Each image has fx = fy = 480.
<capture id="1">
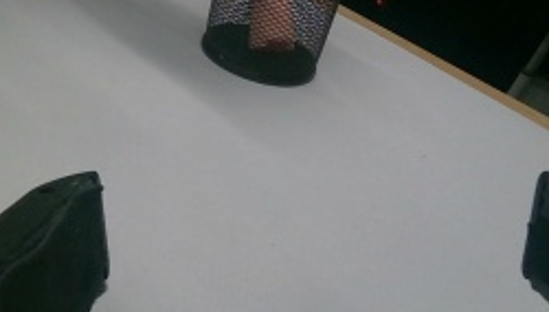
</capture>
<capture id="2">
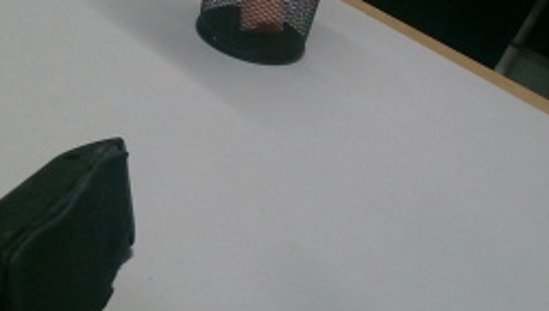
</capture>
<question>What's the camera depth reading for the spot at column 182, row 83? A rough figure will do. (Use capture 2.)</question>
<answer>28cm</answer>
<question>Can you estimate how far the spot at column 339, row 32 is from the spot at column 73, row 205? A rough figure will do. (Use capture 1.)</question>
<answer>39cm</answer>
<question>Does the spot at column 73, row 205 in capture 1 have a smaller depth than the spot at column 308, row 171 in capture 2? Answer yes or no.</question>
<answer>yes</answer>
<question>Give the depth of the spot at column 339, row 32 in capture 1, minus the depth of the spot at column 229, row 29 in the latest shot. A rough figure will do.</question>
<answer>12cm</answer>
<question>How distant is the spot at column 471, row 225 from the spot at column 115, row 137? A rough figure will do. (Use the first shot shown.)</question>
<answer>18cm</answer>
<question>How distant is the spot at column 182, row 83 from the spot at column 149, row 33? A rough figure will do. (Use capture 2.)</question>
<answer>6cm</answer>
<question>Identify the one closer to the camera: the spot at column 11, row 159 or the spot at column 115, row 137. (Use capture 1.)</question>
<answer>the spot at column 11, row 159</answer>
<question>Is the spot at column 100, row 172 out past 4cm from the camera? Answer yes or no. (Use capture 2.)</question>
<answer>yes</answer>
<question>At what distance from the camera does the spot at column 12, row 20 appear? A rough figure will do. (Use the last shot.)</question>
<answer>29cm</answer>
